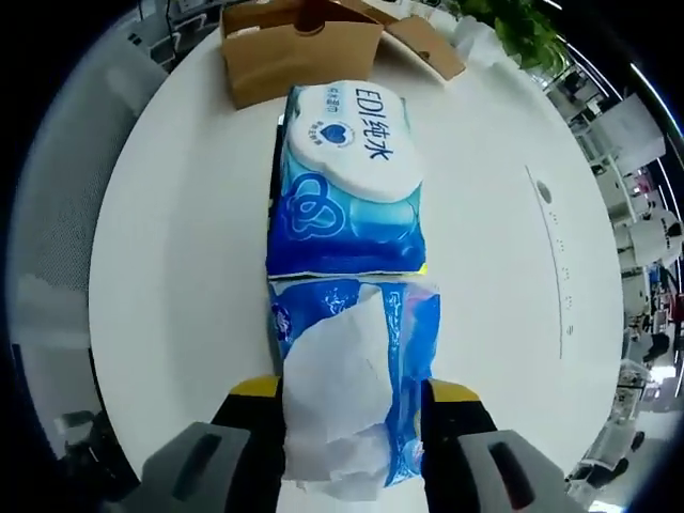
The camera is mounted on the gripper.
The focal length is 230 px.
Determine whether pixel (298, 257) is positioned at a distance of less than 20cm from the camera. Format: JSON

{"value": true}

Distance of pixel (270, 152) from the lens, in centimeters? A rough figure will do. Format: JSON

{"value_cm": 17}

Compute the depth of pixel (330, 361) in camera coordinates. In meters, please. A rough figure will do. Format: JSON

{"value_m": 0.07}

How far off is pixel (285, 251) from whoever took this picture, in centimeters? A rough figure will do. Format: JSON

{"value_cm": 11}

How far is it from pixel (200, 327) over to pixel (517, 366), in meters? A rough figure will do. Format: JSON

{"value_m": 0.30}

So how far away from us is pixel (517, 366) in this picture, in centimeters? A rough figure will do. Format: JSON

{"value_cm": 18}

